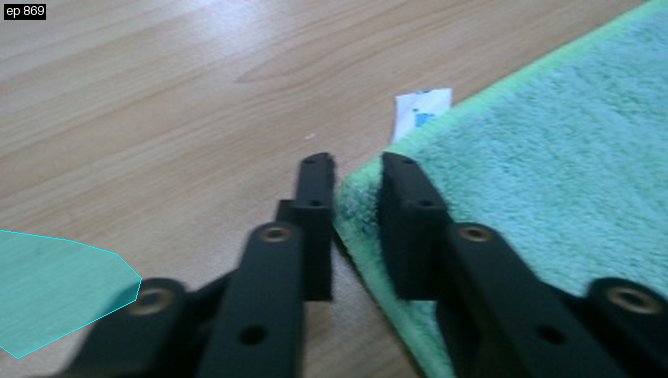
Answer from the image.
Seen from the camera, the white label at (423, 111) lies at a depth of 0.131 m.
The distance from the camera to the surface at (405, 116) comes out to 0.129 m.
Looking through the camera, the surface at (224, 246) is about 0.105 m away.
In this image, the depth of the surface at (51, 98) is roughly 0.127 m.
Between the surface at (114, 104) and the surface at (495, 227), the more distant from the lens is the surface at (114, 104).
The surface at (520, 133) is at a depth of 0.114 m.
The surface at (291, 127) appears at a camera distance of 0.125 m.
